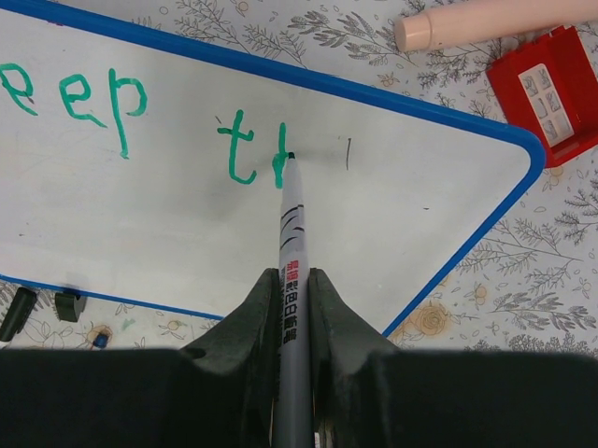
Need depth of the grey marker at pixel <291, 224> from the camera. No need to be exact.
Its depth is about 6 in.
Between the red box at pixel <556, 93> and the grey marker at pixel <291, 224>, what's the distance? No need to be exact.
Roughly 13 in in a straight line.
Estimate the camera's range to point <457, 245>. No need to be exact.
That's 9 in.
